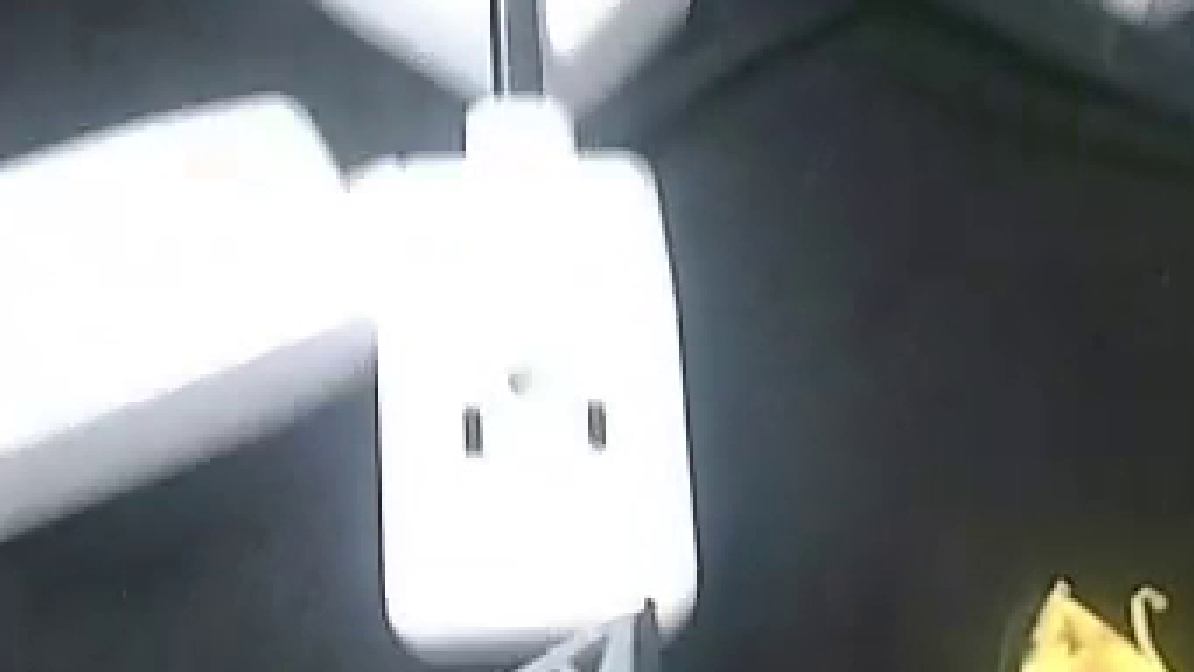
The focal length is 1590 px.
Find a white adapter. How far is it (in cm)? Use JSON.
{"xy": [78, 316], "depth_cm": 15.6}
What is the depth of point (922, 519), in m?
0.176
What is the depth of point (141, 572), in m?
0.166
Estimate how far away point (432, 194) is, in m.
0.162
